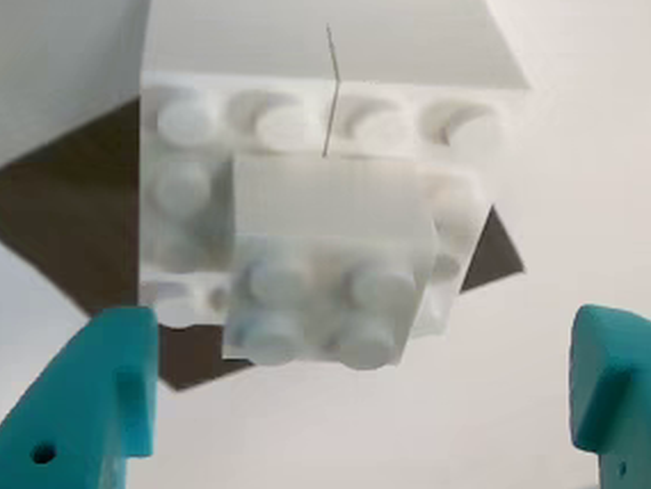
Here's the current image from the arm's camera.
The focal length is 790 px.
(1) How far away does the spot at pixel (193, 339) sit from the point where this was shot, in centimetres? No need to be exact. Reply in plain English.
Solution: Along the camera's viewing axis, the spot at pixel (193, 339) is 11 centimetres out.
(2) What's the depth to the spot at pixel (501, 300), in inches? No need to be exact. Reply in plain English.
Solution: The spot at pixel (501, 300) lies at roughly 4 inches from the camera.
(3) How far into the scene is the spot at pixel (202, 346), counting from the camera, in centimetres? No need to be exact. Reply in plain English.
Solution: In camera coordinates, the spot at pixel (202, 346) has a depth of 12 centimetres.
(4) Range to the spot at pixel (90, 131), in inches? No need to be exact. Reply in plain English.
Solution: Relative to the camera, the spot at pixel (90, 131) sits at a depth of 3 inches.
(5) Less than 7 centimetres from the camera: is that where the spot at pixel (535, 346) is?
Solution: No.
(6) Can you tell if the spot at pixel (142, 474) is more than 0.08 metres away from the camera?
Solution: Yes.
